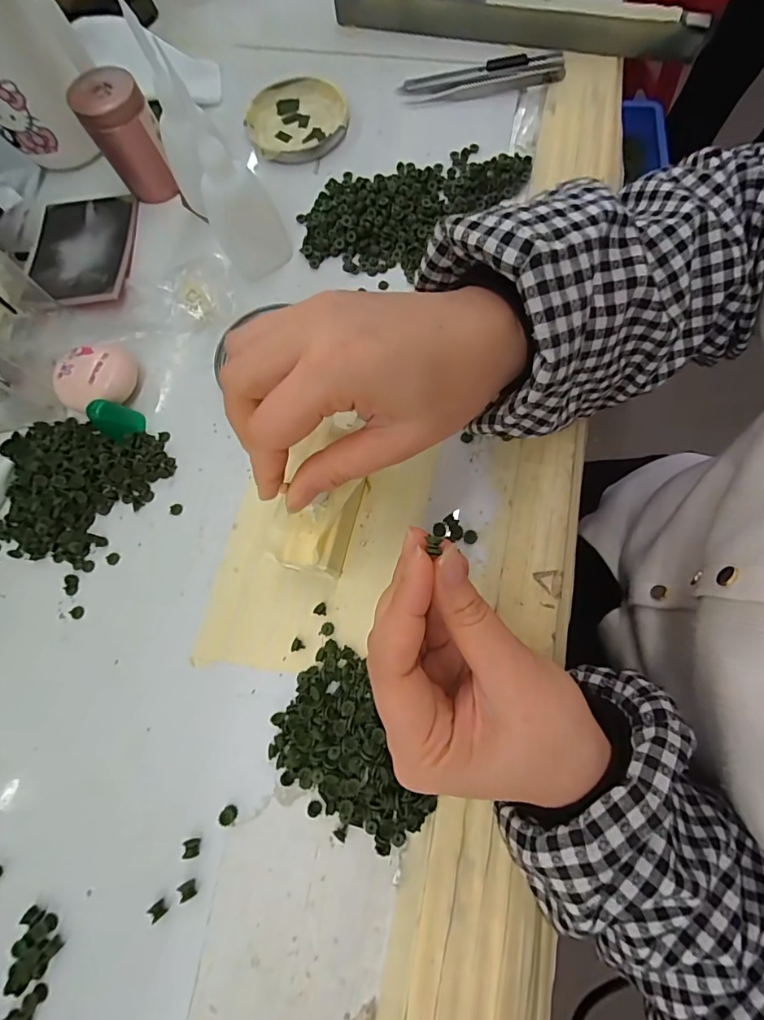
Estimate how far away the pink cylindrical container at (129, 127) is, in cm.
32.3
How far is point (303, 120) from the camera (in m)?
0.358
